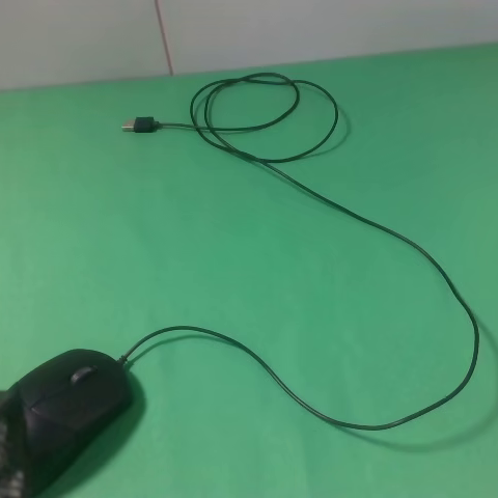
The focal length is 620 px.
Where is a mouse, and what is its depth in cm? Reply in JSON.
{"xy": [77, 391], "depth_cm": 38.6}
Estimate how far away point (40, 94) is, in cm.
67.4
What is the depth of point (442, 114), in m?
0.59
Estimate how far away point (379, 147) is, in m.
0.57
